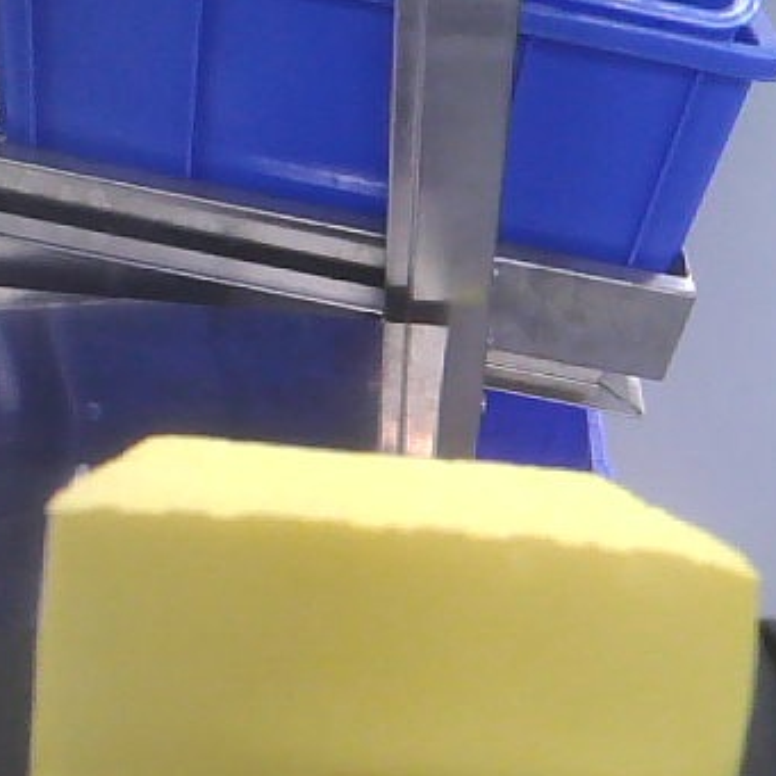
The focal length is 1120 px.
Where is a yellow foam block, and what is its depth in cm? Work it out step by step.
Position in the image: (383, 717)
Endpoints: (36, 702), (745, 742)
Apparent span = sqrt((745 - 36)^2 + (742 - 702)^2) = 710 px
Actual span: about 5.2 cm
Depth = focal length * actual span / apparent span = 1120 * 5.2 / 710 = 8.2 cm
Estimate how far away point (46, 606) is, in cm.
8.2
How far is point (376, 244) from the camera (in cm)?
69.4
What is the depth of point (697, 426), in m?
2.114
